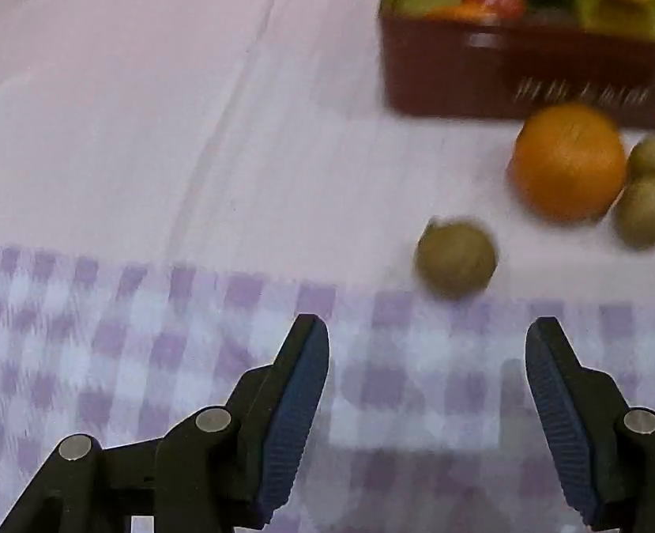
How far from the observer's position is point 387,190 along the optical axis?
18.1 centimetres

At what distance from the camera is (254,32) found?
234mm

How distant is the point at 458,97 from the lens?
178 mm

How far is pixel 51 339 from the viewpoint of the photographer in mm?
179

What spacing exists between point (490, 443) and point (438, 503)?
2.5 centimetres

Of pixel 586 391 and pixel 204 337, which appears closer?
pixel 586 391

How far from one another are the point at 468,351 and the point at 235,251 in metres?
0.091

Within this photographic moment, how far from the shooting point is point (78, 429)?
16.2cm

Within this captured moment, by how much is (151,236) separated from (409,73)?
12.1 cm

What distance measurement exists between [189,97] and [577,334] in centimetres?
19.8

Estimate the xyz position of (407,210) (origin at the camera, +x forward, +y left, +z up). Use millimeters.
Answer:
(176, -29, 20)

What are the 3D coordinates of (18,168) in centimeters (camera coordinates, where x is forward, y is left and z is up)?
(22.5, 17.2, 4.5)

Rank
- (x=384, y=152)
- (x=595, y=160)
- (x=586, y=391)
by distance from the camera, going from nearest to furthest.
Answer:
(x=586, y=391), (x=595, y=160), (x=384, y=152)

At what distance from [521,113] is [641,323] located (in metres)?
0.096

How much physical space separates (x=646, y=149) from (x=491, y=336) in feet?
0.302

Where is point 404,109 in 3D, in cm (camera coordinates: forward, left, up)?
(19.1, -3.1, 6.4)

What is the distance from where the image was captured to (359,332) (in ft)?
0.527

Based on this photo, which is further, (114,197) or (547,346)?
(114,197)

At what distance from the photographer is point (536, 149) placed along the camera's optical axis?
5.82 inches

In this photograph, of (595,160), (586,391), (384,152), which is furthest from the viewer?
(384,152)

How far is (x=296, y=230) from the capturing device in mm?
180

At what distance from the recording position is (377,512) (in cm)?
13.7

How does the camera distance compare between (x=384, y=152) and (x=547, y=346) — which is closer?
(x=547, y=346)
